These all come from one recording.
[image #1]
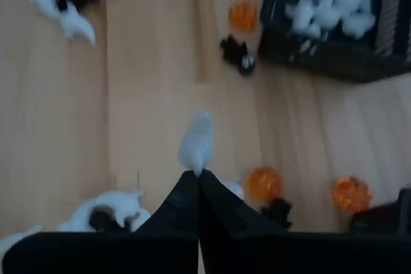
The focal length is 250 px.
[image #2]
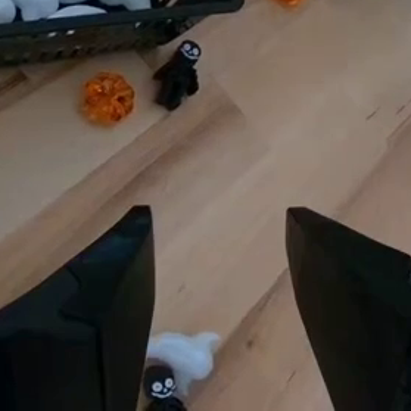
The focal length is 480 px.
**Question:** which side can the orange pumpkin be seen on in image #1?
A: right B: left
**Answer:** A

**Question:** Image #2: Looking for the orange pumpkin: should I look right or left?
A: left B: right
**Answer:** A

